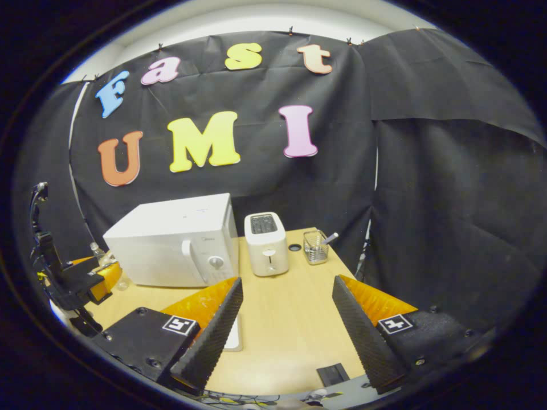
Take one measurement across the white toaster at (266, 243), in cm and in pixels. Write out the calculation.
Physical span ≈ 11.5 cm
Edges: (248, 247), (286, 240)
Apparent span = √((286 − 248)² + (247 − 240)²) = 39 px
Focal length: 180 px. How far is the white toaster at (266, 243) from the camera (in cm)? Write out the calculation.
Distance from the camera = focal length × physical span / apparent span = 180 × 11.5 / 39 = 53.1 cm
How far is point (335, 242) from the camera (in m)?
1.038
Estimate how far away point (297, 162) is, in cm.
84.6
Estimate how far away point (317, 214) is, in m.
0.952
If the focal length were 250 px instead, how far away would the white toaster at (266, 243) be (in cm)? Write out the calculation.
Distance from the camera = focal length × physical span / apparent span = 250 × 11.5 / 39 = 73.7 cm
